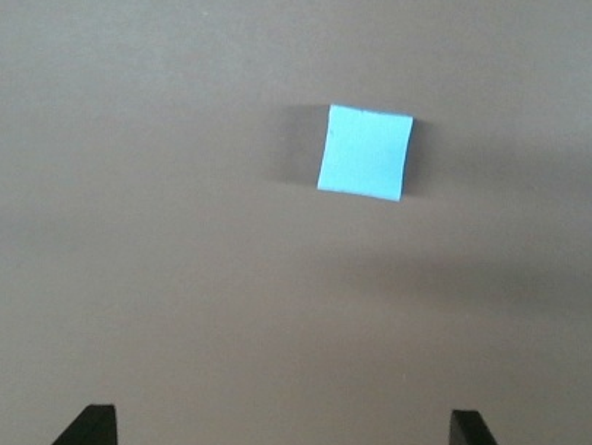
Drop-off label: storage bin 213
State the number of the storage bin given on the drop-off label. The storage bin number is 213.
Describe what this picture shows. A small light blue block sits on a plain grey-brown surface, with the tips of two dark gripper fingers visible at the bottom edge.
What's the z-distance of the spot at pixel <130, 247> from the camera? 49.1 centimeters
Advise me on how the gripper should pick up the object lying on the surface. Line the jaws up with two opposite sides of it and close them gently.
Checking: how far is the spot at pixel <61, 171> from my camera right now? 48.2 centimeters
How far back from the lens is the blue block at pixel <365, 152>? 39.6 centimeters
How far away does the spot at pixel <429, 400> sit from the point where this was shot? 49.8 centimeters
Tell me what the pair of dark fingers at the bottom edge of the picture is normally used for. They are normally used for grasping and holding objects.
